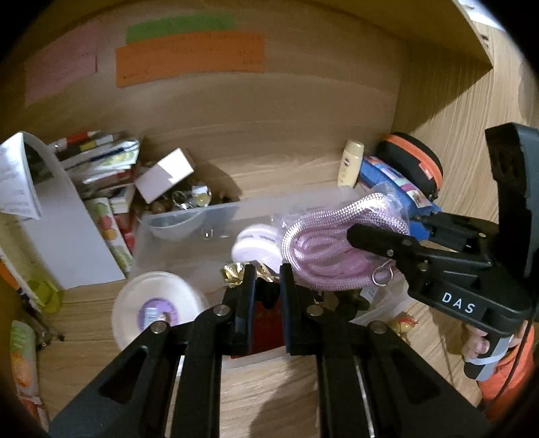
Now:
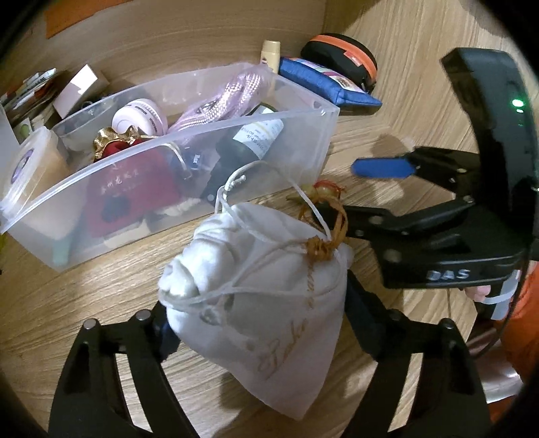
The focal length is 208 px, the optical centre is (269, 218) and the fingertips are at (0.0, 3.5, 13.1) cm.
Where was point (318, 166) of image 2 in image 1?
[402, 303]
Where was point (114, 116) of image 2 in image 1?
[237, 245]
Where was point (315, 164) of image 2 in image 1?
[402, 304]
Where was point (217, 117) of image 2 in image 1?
[347, 273]
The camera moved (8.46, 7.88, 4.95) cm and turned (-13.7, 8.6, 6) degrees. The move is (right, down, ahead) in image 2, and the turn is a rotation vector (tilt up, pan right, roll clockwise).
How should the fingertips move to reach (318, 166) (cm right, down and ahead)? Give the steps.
Match in image 1: (402, 303)
Lens distortion: too large to triangulate
Estimated depth ≈ 16.5 cm
Right of the camera ≈ 4.1 cm
Down from the camera ≈ -4.3 cm
From the fingertips = (right, down, depth) - fingertips = (4.1, -4.3, 16.5) - (0.0, 3.5, 13.1) = (4.1, -7.8, 3.4) cm
Would closing now pinch that exact spot? no
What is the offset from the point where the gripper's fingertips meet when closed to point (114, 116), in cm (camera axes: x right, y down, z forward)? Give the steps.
Match in image 1: (237, 245)
Lens distortion: too large to triangulate
Estimated depth ≈ 14.2 cm
Right of the camera ≈ -15.1 cm
Down from the camera ≈ -9.9 cm
From the fingertips = (right, down, depth) - fingertips = (-15.1, -9.9, 14.2) - (0.0, 3.5, 13.1) = (-15.1, -13.4, 1.1) cm
Would closing now pinch that exact spot? no
